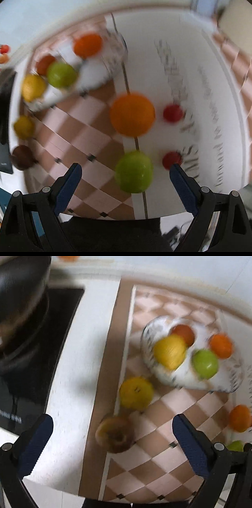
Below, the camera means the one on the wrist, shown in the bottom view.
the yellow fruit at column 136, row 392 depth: 0.226 m
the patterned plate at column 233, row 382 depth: 0.272 m
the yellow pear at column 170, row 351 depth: 0.241 m
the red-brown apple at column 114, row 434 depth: 0.207 m
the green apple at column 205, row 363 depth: 0.252 m
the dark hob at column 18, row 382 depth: 0.284 m
